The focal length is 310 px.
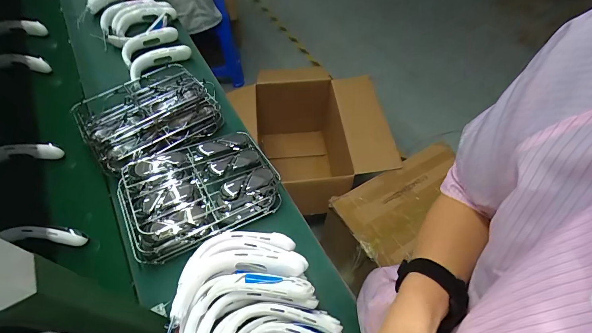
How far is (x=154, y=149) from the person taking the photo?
816 mm

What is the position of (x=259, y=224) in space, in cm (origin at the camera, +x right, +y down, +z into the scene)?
(-8.7, 13.7, 71.9)

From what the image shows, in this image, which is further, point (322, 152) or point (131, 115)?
point (322, 152)

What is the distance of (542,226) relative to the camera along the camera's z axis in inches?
8.44

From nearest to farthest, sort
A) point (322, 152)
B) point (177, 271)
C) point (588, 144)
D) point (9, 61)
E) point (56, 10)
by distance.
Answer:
point (588, 144), point (177, 271), point (9, 61), point (56, 10), point (322, 152)

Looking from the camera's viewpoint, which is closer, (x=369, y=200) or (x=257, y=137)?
(x=369, y=200)

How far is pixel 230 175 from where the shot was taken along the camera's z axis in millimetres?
755

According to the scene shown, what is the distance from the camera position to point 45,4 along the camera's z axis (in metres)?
1.301

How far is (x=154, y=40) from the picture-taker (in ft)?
3.659

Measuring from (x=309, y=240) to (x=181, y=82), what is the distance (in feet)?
2.120

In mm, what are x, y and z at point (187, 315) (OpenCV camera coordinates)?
(-192, 263, 540)

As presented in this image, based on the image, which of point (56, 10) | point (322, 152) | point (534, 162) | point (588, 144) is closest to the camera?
point (588, 144)

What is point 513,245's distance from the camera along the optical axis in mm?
233

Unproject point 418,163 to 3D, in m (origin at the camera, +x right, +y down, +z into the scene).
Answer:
(0.524, -0.011, 1.304)

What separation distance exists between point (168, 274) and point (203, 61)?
2.521ft

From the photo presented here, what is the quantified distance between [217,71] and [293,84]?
0.803 m

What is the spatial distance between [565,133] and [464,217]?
18.8 centimetres

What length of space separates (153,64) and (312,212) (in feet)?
2.817

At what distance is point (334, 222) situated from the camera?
1378 millimetres

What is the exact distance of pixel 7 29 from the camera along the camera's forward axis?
44.53 inches

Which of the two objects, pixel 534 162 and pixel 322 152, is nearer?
pixel 534 162

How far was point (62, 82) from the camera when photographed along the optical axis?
104.1 cm

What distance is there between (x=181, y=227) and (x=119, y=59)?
796 mm
